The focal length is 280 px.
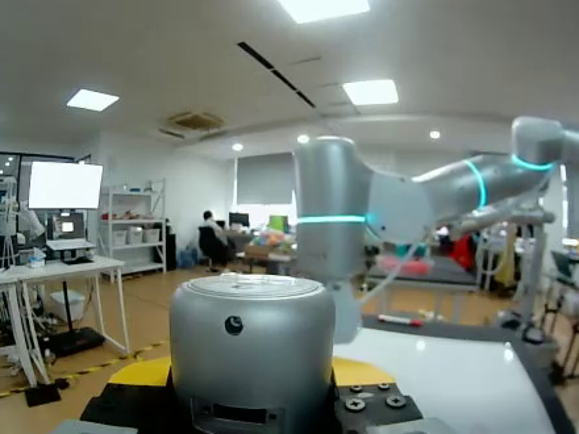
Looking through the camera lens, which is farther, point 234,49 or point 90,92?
point 90,92

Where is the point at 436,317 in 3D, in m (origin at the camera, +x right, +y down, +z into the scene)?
(1.399, 0.896, 2.232)

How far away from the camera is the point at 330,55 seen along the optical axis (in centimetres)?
239.3

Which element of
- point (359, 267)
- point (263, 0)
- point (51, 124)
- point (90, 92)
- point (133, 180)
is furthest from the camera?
point (133, 180)

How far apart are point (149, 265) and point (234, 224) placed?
1.934m

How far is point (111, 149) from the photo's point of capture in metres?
4.020

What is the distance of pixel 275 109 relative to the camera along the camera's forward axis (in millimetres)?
3843

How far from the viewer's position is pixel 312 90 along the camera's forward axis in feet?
10.470

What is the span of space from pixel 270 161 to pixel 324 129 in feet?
4.914

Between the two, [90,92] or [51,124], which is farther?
[51,124]

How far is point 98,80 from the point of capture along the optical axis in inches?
91.62

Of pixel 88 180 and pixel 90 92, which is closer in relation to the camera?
pixel 88 180

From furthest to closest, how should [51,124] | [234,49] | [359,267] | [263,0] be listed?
[51,124] → [234,49] → [263,0] → [359,267]

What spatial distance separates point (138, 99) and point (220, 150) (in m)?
2.447

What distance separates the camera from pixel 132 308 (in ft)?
8.713

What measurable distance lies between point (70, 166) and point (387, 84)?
3.225m

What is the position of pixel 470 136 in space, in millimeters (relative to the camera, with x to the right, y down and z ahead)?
(3012, -1379, 3774)

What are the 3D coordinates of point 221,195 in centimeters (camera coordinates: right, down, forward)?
(-147.1, -48.6, 597.1)

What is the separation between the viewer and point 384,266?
1.684 m

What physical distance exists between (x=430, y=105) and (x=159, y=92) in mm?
3528

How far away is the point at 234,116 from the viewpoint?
159.05 inches

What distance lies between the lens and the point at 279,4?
1.644 metres

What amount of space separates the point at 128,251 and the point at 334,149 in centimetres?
484.9
